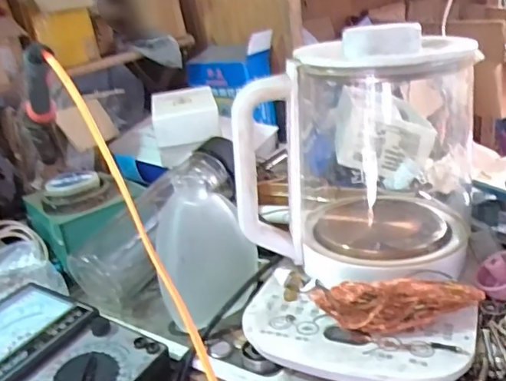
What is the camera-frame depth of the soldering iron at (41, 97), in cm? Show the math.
Opposite edges: (35, 42), (45, 164)
True size across the view: about 11.8 cm
Apparent size = sqrt((45 - 35)^2 + (164 - 42)^2) = 122 px
Focal length: about 530 px
Distance = focal length * true size / apparent size = 530 * 11.8 / 122 = 51.3 cm
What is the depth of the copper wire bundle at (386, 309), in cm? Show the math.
Opposite edges: (316, 305), (484, 296)
True size across the view: about 12.0 cm
Apparent size = sqrt((484 - 316)^2 + (305 - 296)^2) = 168 px
Distance = focal length * true size / apparent size = 530 * 12.0 / 168 = 37.9 cm
